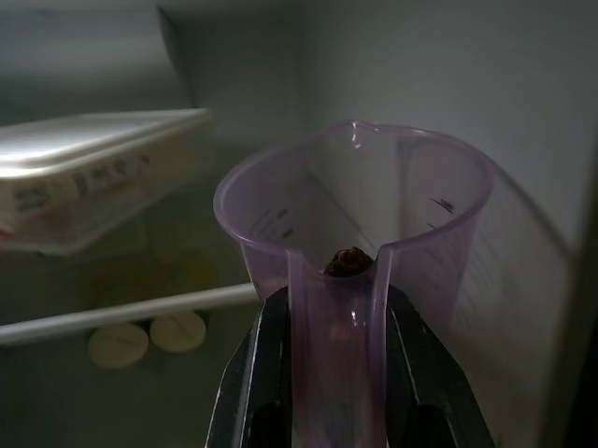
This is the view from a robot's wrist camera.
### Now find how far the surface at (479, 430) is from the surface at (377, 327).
The actual distance between the surface at (377, 327) and the surface at (479, 430) is close to 3 cm.

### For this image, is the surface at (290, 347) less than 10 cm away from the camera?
Yep

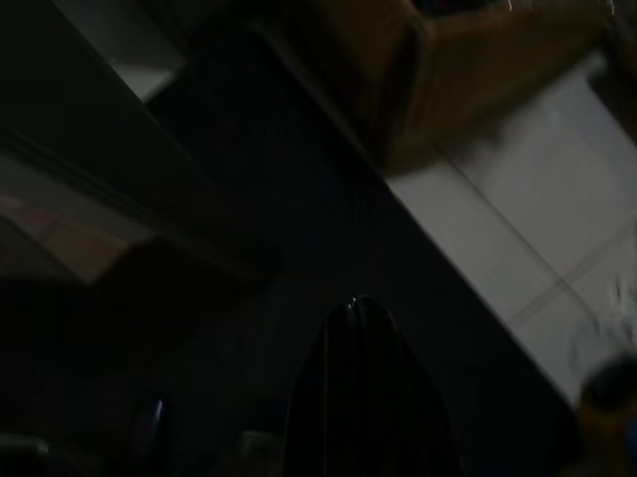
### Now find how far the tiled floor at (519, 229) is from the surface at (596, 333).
The actual distance between the surface at (596, 333) and the tiled floor at (519, 229) is close to 20 cm.

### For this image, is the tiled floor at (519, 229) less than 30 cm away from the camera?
Nope

